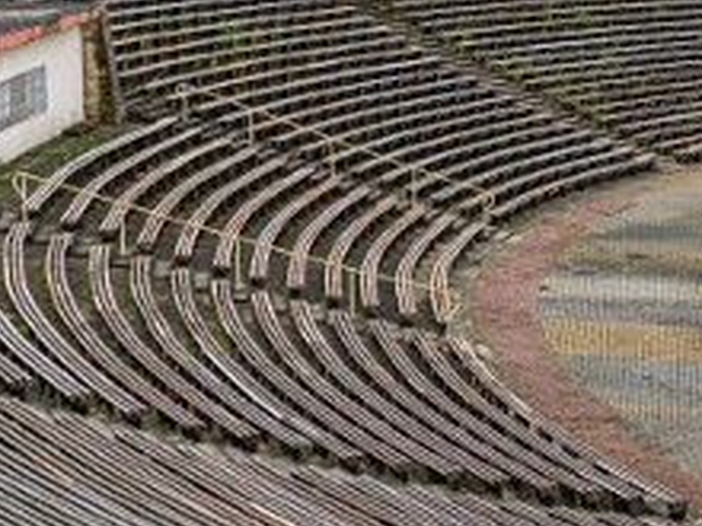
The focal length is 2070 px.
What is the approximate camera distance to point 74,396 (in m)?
19.3

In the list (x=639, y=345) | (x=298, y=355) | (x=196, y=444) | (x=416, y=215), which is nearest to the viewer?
(x=196, y=444)

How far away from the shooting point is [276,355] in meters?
23.8

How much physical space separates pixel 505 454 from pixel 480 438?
60cm

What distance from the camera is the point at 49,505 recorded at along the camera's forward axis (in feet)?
49.4

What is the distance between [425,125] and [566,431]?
16418 mm

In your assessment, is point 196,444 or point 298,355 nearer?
point 196,444

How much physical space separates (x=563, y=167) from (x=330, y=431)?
825 inches

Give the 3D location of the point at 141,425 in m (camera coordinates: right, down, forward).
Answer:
(-1.95, 1.52, 19.31)

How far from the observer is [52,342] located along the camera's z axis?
69.4 feet

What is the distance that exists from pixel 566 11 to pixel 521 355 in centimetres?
2169

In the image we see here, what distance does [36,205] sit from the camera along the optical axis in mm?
28442

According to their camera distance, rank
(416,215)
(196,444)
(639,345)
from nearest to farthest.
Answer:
(196,444)
(639,345)
(416,215)

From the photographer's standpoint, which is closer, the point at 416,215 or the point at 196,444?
the point at 196,444

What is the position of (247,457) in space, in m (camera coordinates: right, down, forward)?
(-0.96, 1.79, 19.04)

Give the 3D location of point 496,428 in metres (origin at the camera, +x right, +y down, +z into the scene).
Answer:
(1.59, 1.82, 22.72)

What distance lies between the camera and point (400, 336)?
26861 mm

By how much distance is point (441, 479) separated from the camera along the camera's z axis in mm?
19741

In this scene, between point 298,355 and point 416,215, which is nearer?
point 298,355

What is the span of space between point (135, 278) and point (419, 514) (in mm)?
8732

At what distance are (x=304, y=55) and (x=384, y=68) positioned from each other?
183 cm

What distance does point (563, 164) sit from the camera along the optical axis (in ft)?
135

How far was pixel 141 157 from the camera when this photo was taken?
32.4m
